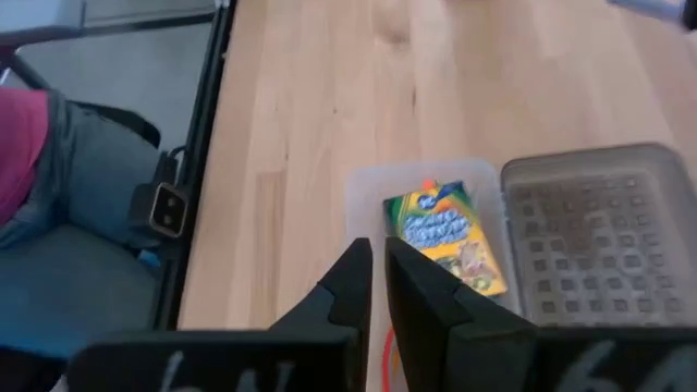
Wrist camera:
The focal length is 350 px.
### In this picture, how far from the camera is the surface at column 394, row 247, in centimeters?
approximately 10.0 cm

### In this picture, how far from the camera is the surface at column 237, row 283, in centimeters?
approximately 34.0 cm

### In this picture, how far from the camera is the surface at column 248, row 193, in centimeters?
approximately 37.8 cm

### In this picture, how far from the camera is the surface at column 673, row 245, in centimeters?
approximately 30.0 cm

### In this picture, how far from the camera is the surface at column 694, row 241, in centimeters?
approximately 30.0 cm

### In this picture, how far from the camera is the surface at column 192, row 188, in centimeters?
approximately 38.3 cm

